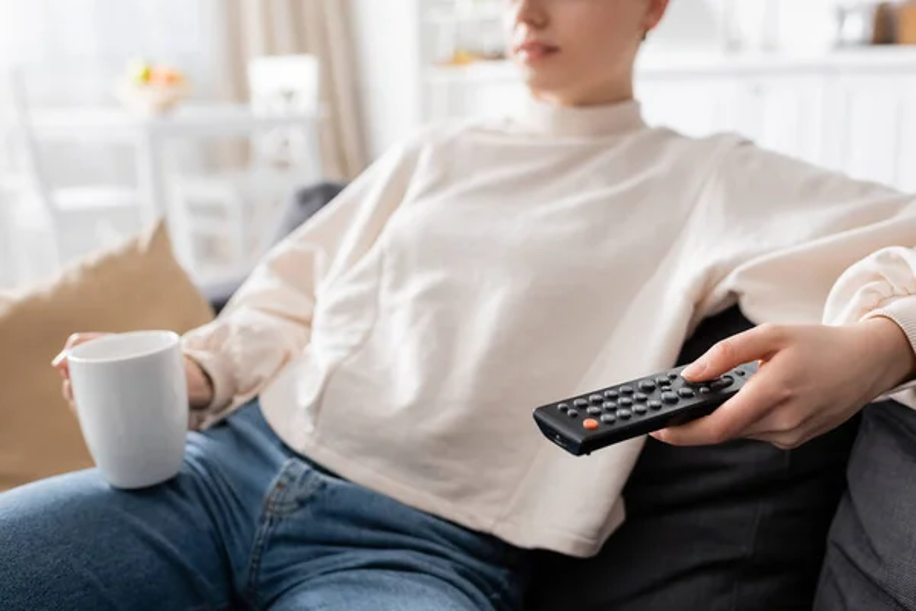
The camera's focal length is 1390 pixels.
[request] Is the white ceramic mug at pixel (132, 405) nearer to the point the photo was taken from than the black remote control at pixel (635, 408)?
A. No
B. Yes
[reply] A
[request] Is the point at (744, 359) nearer to the point the photo was taken from than the point at (603, 494)?
A. No
B. Yes
[reply] B
[request] Is the point at (274, 290) nearer to the point the photo was taken from than the point at (721, 284)?
A. Yes
B. No
[reply] B
[request] Q: distance between the point at (744, 359) and the white ceramic mug at pixel (132, 405)?
A. 250 millimeters
B. 434 millimeters
[reply] B
